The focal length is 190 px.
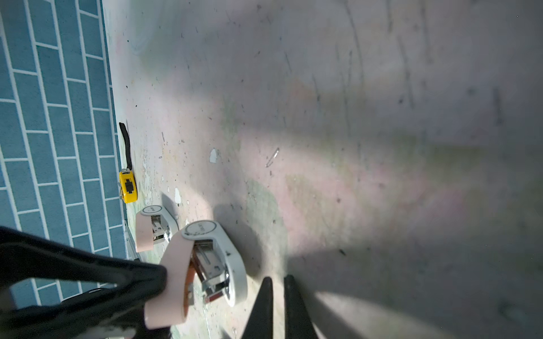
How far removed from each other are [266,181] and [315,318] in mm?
64

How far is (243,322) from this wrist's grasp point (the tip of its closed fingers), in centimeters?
6.6

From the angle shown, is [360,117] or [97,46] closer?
[360,117]

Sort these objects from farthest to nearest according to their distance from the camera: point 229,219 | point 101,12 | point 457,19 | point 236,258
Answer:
point 101,12, point 229,219, point 236,258, point 457,19

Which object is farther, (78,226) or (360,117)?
(78,226)

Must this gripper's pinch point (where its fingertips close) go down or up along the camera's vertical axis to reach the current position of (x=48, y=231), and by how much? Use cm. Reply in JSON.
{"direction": "down", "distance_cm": 8.8}

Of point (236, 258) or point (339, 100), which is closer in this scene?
point (339, 100)

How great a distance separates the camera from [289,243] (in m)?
0.094

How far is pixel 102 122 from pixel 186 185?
0.571m

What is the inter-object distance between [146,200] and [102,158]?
0.372m

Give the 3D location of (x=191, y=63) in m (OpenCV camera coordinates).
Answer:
(-0.067, -0.084, 0.151)

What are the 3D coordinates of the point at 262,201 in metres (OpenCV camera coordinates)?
(-0.007, 0.013, 0.105)

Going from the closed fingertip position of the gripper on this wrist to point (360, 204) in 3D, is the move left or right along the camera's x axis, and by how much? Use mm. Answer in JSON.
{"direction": "right", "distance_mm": 30}

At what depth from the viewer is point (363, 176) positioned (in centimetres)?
6.5

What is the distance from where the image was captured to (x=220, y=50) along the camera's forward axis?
11.9cm

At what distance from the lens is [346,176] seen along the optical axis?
0.070 m

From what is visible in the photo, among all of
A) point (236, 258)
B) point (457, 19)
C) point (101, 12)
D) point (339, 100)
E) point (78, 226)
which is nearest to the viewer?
point (457, 19)

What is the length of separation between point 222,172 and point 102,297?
0.266 ft

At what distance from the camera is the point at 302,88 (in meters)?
0.079

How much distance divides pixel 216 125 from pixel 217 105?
1.3 cm

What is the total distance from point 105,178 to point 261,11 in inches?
28.15

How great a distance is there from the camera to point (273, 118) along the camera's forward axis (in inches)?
3.64

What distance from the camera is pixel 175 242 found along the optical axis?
0.123 meters

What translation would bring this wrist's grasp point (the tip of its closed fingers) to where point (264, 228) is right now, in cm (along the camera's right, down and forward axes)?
(-0.5, -2.3, 1.2)

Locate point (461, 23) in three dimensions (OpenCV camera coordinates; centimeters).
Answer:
(4.4, -3.4, 4.5)

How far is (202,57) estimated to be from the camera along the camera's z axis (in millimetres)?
136

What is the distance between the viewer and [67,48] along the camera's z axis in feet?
1.567
